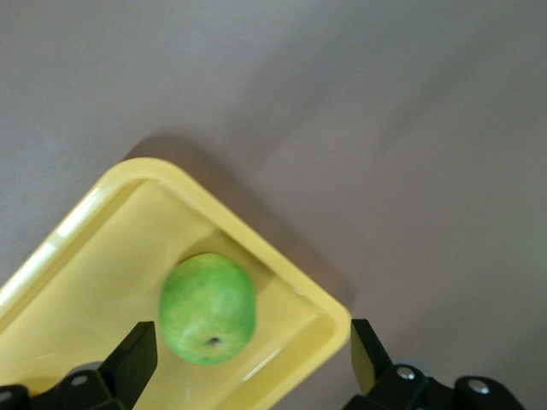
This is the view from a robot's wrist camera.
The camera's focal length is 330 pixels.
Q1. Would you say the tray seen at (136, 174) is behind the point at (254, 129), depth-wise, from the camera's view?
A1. Nope.

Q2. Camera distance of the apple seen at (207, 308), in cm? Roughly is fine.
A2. About 23 centimeters.

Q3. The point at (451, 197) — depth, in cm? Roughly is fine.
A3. About 32 centimeters.

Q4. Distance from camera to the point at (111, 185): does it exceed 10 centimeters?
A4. Yep.

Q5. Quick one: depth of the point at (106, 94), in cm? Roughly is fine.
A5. About 23 centimeters.

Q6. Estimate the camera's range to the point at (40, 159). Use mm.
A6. About 237 millimeters.

